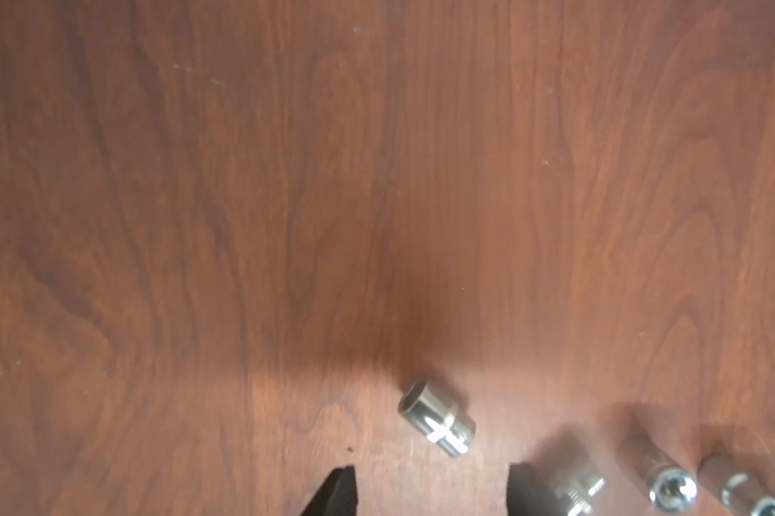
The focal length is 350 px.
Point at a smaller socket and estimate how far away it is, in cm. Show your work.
Position in the image: (650, 468)
Edge pixels: (640, 488), (673, 460)
Apparent size = √((673 − 640)² + (488 − 460)²) = 43 px
Real size ≈ 1.5 cm
Depth = focal length × real size / apparent size = 350 × 1.5 / 43 = 12.2 cm
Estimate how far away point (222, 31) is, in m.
0.113
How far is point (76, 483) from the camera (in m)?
0.127
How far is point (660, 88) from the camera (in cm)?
12.7
